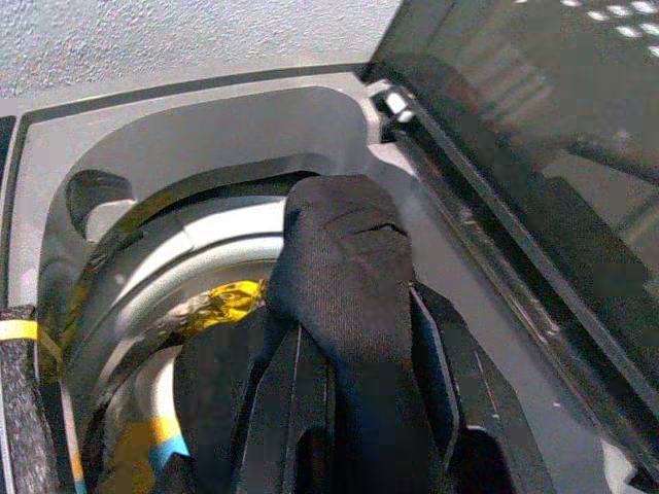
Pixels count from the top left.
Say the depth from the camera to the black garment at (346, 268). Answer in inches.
Approximately 3.7 inches
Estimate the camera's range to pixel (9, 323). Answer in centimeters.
Approximately 18.8 centimeters
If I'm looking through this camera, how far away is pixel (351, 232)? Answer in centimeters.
Approximately 10.1 centimeters
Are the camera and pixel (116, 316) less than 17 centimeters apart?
No
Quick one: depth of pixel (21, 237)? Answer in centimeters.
Approximately 21.4 centimeters
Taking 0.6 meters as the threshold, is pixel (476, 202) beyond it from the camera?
No
